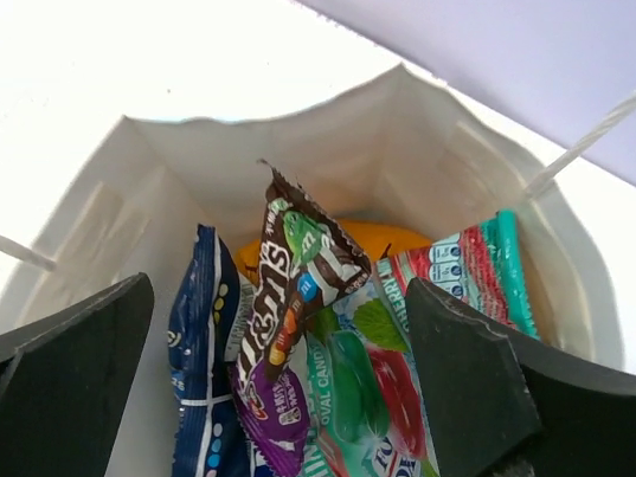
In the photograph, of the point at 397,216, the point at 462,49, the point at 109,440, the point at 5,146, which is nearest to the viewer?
the point at 109,440

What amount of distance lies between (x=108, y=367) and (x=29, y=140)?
1.543 feet

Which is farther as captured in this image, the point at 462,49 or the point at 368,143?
the point at 462,49

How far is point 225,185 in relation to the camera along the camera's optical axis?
8.45 inches

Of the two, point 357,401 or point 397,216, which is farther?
point 397,216

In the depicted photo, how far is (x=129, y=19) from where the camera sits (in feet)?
1.73

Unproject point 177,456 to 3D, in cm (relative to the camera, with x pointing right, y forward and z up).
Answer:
(-6.3, 20.2, -9.7)

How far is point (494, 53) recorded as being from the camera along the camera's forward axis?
42.5cm

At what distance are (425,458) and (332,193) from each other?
0.15m

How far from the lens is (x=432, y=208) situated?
0.24 m

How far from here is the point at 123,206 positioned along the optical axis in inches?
7.61

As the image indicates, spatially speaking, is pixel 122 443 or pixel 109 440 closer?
pixel 109 440

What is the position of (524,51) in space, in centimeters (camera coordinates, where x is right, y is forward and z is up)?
(17.7, 40.3, 16.1)

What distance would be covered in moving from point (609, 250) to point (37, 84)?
61.0cm

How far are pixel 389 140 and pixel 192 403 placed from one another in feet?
0.48

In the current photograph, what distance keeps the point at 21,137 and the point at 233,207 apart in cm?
38.5

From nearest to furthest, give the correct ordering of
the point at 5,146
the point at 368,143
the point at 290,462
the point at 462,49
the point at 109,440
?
1. the point at 109,440
2. the point at 290,462
3. the point at 368,143
4. the point at 462,49
5. the point at 5,146

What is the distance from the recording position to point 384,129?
20.5 cm

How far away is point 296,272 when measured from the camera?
0.503 feet

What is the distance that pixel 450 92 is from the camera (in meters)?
0.17

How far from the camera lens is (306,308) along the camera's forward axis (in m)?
0.15

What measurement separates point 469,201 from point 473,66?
12.05 inches

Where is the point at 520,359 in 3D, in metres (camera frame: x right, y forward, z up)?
(0.036, 0.085, -0.022)
